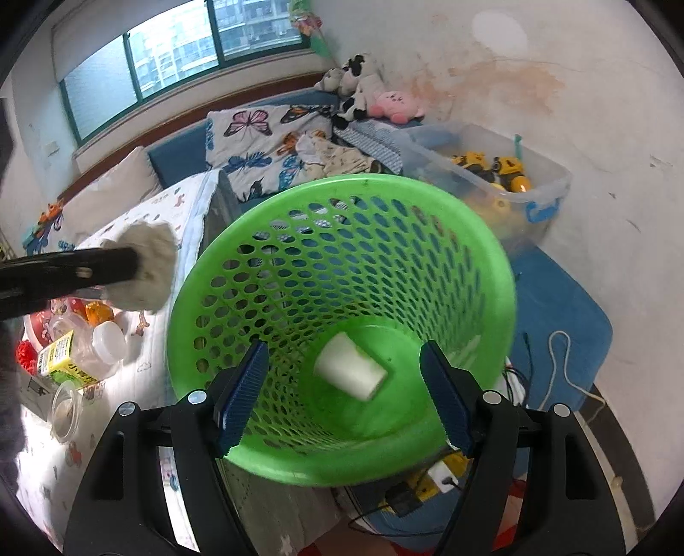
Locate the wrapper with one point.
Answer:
(150, 265)

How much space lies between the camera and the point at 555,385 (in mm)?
353

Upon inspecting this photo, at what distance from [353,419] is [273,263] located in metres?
0.223

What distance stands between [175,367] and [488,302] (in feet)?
0.722

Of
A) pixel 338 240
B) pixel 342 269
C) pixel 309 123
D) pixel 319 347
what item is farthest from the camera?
pixel 309 123

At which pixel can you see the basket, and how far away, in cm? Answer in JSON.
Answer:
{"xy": [342, 184], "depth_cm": 26.4}

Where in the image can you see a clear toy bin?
(535, 180)

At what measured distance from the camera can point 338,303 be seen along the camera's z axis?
38.1 centimetres

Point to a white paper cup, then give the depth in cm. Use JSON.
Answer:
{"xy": [351, 370], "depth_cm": 31.0}

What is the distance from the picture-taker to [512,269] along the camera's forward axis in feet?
1.849

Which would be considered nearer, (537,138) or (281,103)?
(537,138)

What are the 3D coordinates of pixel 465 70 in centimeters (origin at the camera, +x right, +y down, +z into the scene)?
(38.3, -64.7, 57.5)

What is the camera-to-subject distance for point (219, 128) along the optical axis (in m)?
0.931

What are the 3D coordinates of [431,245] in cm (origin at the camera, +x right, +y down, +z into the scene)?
(8.5, -3.0, 24.5)

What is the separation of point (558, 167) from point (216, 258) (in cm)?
74.3

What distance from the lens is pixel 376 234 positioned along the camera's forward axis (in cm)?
29.3

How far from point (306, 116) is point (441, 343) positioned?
110.8 centimetres

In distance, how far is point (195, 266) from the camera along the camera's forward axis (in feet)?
0.739

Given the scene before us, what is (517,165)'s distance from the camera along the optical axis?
1.669 feet

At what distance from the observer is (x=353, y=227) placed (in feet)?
0.971

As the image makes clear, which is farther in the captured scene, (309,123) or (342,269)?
(309,123)

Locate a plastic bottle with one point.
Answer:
[64,364]

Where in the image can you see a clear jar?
(98, 342)
